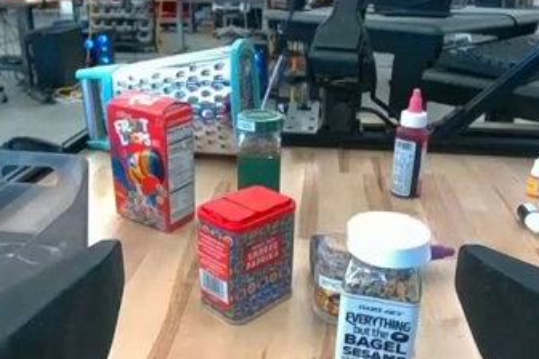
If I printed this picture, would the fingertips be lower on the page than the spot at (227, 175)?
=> Yes
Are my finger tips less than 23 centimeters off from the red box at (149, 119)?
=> No
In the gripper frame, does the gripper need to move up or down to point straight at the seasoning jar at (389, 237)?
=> Down
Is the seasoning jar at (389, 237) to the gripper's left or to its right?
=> Right
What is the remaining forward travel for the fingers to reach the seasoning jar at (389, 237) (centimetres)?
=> Approximately 17 centimeters
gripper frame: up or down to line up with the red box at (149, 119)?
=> Down
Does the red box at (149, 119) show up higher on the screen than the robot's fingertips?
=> Yes
